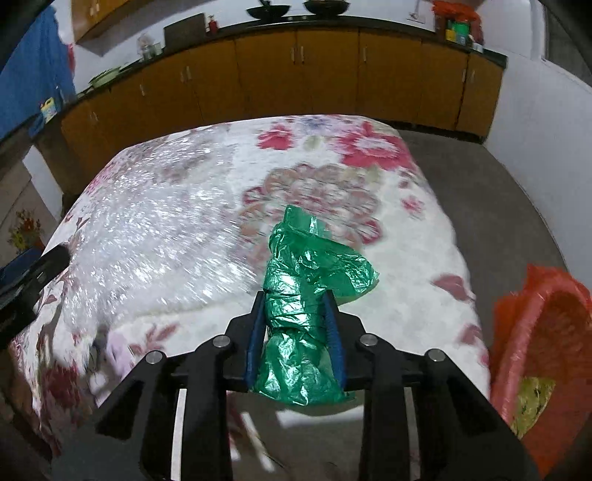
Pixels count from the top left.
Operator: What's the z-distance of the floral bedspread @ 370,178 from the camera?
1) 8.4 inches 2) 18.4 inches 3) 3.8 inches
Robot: 1)
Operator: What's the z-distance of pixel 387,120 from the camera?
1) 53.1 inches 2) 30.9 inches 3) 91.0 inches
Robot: 1)
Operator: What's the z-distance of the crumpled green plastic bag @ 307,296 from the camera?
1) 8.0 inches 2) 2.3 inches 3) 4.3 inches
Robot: 3)
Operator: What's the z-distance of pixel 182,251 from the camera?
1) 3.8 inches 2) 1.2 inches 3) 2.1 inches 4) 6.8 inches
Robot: 4)
